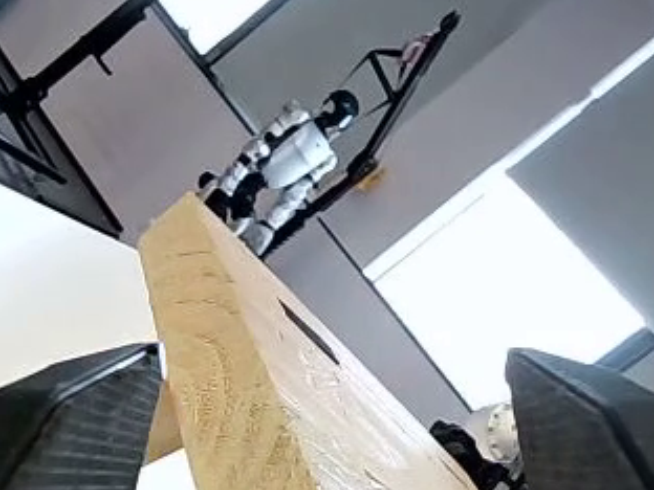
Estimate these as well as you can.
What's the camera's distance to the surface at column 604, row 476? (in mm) I'd estimate 65 mm.
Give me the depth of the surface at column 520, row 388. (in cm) It's roughly 8.3 cm from the lens.
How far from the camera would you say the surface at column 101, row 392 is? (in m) 0.079 m.
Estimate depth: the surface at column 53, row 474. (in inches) Roughly 2.6 in from the viewpoint.
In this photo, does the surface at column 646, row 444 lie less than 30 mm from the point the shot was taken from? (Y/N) N
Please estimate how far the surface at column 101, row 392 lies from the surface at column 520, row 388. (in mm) Just about 54 mm.
